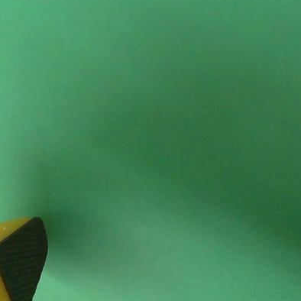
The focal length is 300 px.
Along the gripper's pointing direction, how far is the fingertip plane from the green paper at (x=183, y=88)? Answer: 0.6 in
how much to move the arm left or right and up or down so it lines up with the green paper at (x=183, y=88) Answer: left 0.1 in, up 1.6 in
